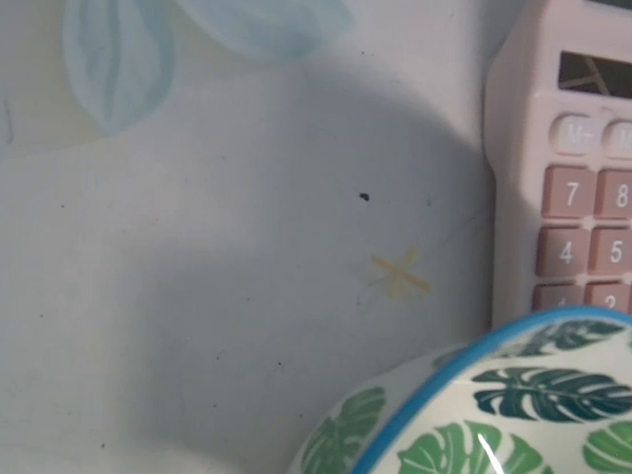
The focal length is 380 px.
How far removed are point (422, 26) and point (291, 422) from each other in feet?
0.419

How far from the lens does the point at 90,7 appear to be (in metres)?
0.102

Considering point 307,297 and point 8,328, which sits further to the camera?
point 307,297

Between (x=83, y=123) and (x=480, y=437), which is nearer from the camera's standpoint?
(x=83, y=123)

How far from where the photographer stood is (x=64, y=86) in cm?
9.7

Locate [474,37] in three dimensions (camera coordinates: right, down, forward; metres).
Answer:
(0.053, -0.063, 0.148)

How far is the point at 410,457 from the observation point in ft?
0.375

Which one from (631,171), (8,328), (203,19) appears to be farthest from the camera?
(631,171)

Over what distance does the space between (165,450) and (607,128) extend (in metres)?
0.157

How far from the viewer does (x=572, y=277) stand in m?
0.127

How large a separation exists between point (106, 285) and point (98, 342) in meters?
0.014

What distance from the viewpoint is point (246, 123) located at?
0.379 ft

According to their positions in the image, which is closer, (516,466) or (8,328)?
(8,328)

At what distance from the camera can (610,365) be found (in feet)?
0.369

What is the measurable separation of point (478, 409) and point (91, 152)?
131 millimetres

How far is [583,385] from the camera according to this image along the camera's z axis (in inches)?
4.51

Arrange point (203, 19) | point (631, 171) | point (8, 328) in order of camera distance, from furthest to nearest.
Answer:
point (631, 171)
point (203, 19)
point (8, 328)

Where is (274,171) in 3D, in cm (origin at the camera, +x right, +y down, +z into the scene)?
(-1.3, -1.8, 11.7)

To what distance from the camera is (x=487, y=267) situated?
0.470ft

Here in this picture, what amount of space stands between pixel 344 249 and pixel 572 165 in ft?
0.235

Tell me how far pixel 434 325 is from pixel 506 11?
4.21 inches

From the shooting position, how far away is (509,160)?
0.128 metres

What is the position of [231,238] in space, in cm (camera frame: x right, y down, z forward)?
(-2.5, 0.1, 11.0)
